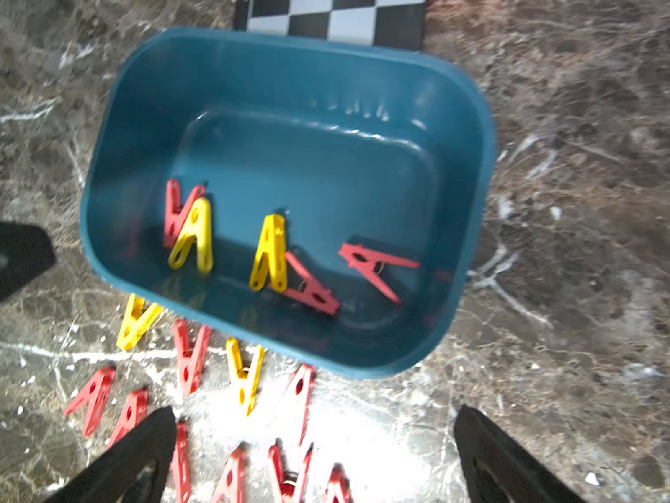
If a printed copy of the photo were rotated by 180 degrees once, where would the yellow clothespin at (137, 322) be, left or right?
right
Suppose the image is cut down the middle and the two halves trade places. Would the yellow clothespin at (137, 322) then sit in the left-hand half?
no
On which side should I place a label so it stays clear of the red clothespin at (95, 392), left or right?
right
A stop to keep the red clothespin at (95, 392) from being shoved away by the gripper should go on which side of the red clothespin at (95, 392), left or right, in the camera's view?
left
